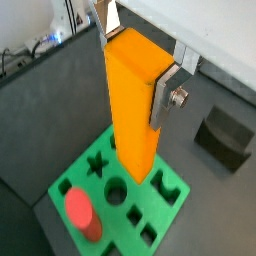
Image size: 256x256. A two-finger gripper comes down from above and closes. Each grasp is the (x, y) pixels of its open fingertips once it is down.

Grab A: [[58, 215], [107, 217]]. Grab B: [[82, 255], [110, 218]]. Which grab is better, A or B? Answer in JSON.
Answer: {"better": "A", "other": "slips"}

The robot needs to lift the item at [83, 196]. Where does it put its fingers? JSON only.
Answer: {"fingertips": [[69, 231], [96, 198]]}

